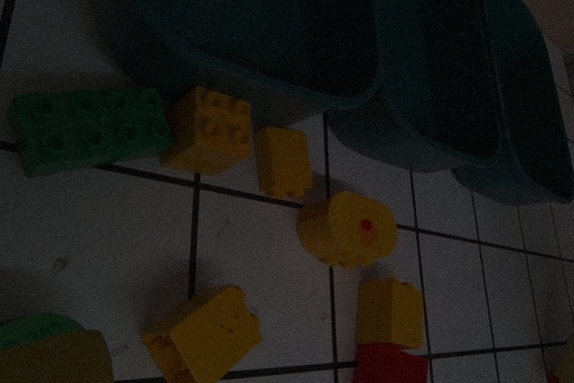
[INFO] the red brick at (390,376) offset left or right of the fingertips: Right by 37 millimeters.
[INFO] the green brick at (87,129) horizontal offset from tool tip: Left by 108 millimeters.
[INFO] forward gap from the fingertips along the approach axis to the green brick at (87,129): 120 millimeters.
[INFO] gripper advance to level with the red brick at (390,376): 137 millimeters.
